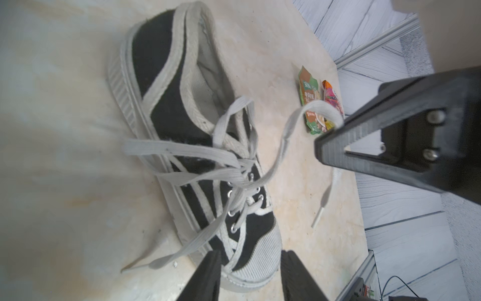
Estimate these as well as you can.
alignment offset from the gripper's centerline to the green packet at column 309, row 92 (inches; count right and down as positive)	[5.9, -1.6]
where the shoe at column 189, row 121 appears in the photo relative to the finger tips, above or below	above
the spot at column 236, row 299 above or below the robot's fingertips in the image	below
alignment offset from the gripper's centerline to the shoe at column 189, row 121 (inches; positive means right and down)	[-1.4, -2.4]
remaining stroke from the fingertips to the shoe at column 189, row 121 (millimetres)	42
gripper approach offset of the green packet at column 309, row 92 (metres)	0.363
